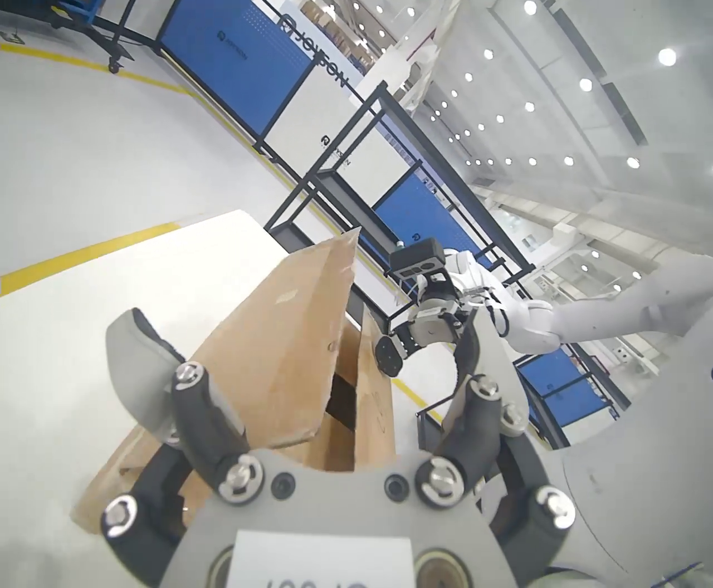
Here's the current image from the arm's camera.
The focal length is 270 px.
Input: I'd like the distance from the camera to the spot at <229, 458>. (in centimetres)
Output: Approximately 6.4 centimetres.
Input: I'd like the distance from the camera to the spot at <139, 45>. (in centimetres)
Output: Approximately 232.9 centimetres.
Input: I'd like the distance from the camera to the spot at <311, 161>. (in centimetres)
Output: Approximately 282.3 centimetres.
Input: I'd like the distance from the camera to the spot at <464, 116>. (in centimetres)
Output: Approximately 486.2 centimetres.
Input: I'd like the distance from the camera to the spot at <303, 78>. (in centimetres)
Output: Approximately 247.9 centimetres.
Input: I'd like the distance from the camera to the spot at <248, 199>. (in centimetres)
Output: Approximately 212.8 centimetres.
